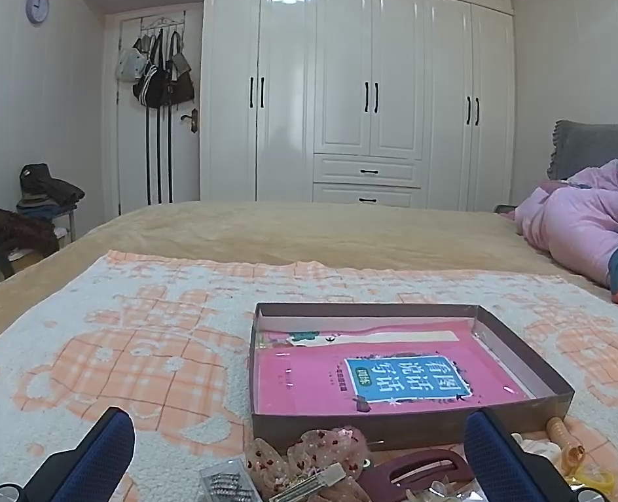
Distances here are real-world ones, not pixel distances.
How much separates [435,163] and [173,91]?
214.5 centimetres

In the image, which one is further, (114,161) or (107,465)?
(114,161)

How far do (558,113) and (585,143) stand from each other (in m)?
0.612

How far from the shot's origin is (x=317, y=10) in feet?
8.352

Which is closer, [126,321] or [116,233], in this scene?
[126,321]

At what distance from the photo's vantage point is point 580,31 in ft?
6.091

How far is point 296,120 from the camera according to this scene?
8.993 ft

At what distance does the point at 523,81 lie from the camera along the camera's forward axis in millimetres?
2627

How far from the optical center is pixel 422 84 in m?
2.723

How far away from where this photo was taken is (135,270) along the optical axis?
2.311ft

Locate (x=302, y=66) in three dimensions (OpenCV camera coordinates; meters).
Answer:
(-0.035, -1.312, 2.647)

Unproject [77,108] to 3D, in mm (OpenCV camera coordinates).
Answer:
(-1754, -1162, 2616)

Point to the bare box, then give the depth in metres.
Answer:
[526,355], 0.399 metres

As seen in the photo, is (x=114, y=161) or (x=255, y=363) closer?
(x=255, y=363)

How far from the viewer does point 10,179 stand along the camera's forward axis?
6.078ft

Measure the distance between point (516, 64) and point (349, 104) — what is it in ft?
4.745

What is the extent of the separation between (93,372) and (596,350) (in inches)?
25.23

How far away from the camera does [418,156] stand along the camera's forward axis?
284.6cm
